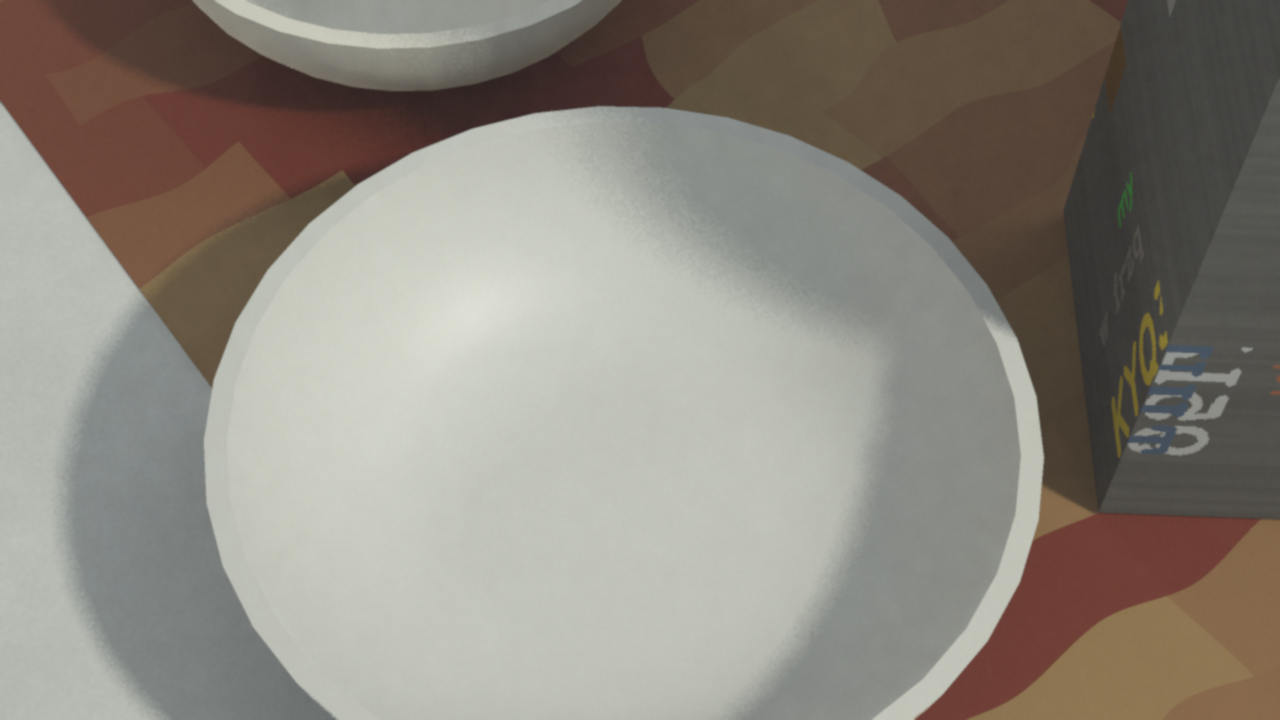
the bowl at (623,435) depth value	11.4 inches
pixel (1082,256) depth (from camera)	12.0 inches
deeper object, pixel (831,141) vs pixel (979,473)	Pixel (831,141)
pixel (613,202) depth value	11.8 inches
